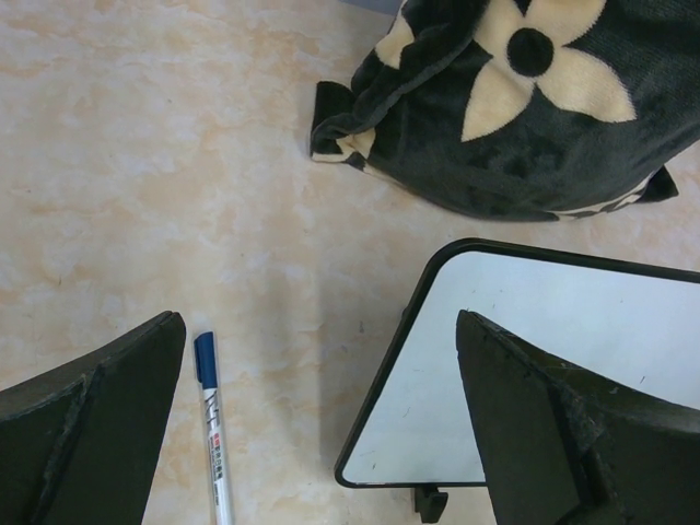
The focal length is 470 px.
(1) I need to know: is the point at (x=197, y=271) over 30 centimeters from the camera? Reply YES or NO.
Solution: YES.
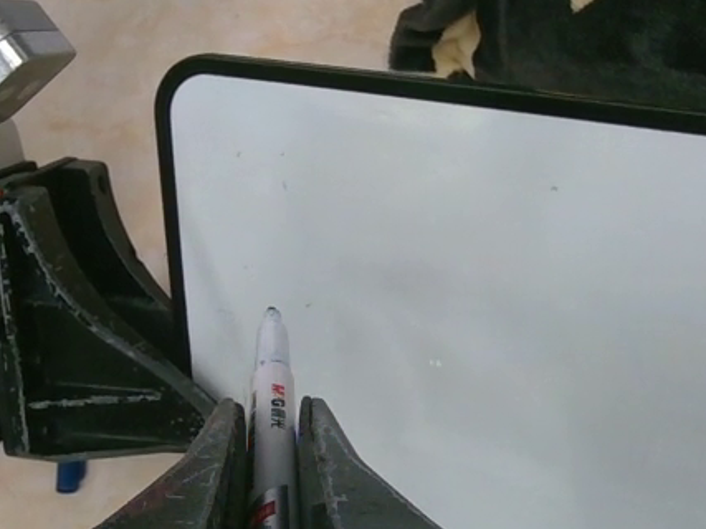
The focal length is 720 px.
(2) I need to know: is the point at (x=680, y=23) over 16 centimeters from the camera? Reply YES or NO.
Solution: YES.
